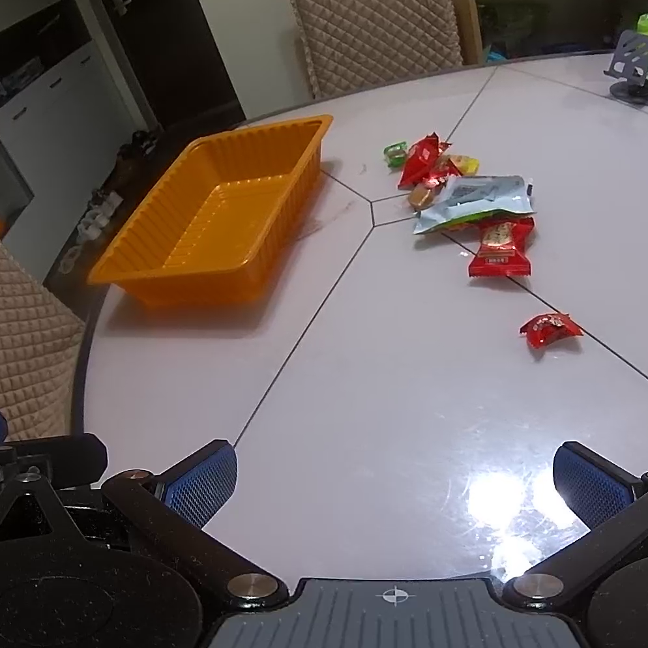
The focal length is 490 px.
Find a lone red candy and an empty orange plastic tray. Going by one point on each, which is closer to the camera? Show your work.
Lone red candy: pixel (551, 328), depth ≈ 34.4 cm
Empty orange plastic tray: pixel (291, 183), depth ≈ 45.4 cm
Comparison: 34.4 < 45.4
Closer: lone red candy
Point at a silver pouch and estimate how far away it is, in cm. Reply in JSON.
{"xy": [476, 201], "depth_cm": 44.4}
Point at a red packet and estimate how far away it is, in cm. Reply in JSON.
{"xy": [501, 249], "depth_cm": 39.0}
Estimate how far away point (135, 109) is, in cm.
273.4
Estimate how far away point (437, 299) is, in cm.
40.8
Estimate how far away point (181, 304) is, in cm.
47.2
